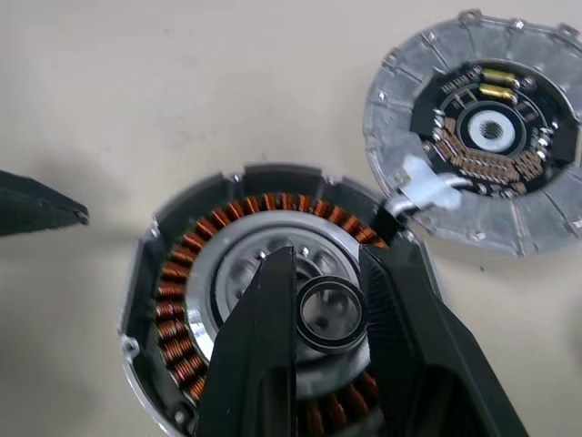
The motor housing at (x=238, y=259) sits 10.6 centimetres from the camera.
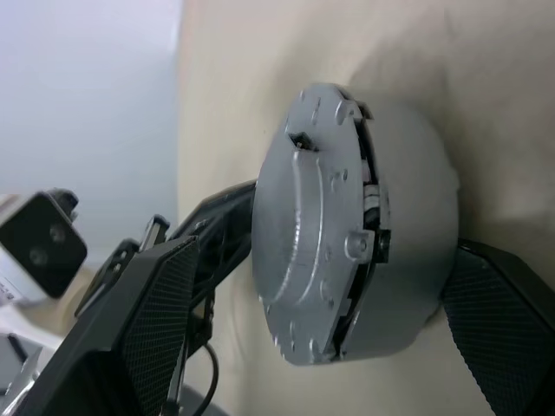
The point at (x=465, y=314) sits 7.8 centimetres from the camera.
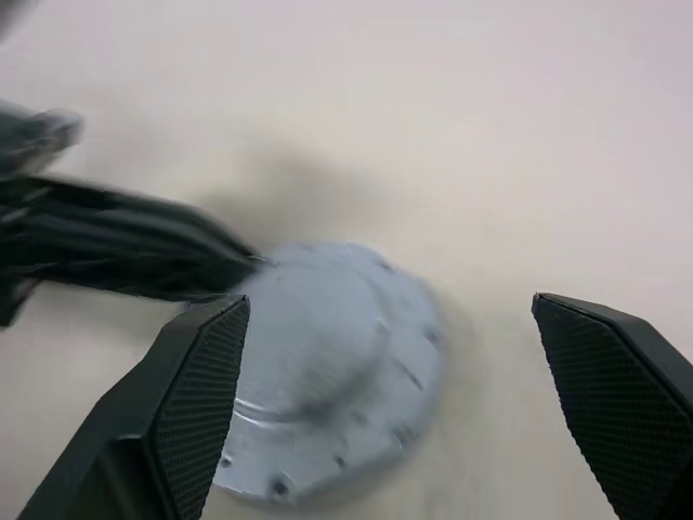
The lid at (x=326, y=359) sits 12.8 centimetres from the camera.
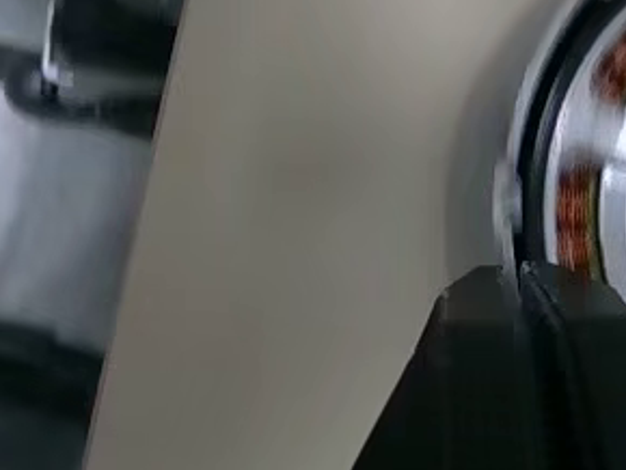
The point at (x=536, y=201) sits 12.8 centimetres from the camera.
